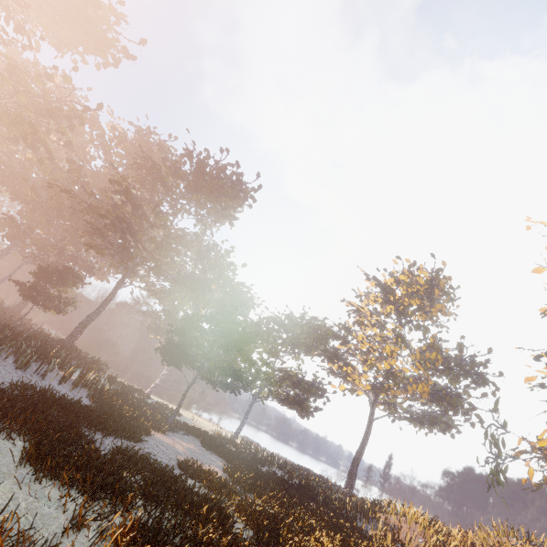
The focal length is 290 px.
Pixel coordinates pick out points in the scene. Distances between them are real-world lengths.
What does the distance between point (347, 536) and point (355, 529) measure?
3.11 m

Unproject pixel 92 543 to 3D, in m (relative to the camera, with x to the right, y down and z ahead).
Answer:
(-2.87, 4.31, 4.69)

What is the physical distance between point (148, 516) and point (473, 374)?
42365 millimetres

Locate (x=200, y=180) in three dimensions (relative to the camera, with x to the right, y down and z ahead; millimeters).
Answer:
(-8182, -10498, 33056)

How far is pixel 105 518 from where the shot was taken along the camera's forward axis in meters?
6.00

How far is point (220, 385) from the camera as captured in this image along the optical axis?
2020cm

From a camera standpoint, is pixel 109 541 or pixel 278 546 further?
pixel 278 546

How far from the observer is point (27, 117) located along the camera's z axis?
33.8m

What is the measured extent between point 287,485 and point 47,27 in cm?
5233

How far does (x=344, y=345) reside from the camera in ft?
126

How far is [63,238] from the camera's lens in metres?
42.3

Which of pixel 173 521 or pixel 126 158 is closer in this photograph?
pixel 173 521

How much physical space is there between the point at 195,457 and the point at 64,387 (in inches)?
309

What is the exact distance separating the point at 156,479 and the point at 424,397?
31293 mm

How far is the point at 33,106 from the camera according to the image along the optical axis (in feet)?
96.6

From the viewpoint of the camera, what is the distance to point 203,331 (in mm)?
20481

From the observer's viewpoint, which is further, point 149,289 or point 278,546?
point 149,289

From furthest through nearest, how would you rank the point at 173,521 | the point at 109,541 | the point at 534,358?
the point at 534,358, the point at 173,521, the point at 109,541

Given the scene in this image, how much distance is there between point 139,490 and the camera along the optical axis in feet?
25.3

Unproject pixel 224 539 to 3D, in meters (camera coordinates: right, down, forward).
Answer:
(-1.16, 6.38, 7.03)

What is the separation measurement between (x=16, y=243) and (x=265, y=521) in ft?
166

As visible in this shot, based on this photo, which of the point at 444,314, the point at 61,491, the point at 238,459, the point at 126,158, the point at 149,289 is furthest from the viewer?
the point at 126,158

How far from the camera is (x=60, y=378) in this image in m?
16.3
